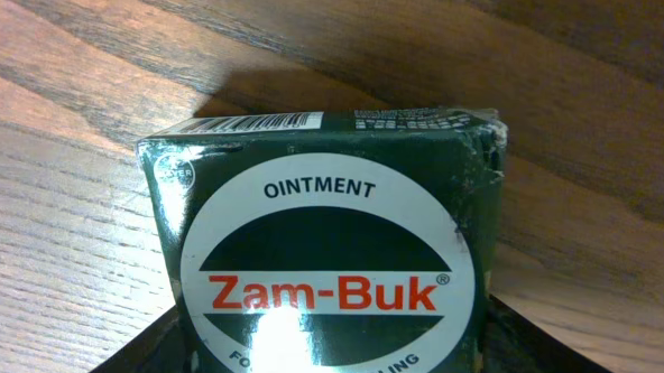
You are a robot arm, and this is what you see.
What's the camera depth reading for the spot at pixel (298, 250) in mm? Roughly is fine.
67 mm or so.
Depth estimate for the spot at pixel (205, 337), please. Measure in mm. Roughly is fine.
Its depth is about 74 mm.
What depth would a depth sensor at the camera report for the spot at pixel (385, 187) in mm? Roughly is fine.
The camera is 62 mm from the spot at pixel (385, 187).
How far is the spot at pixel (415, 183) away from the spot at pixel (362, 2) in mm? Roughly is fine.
It's about 39 mm.
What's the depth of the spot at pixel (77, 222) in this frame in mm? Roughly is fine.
The spot at pixel (77, 222) sits about 94 mm away.
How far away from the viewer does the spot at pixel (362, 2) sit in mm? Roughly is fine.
I'd say 73 mm.
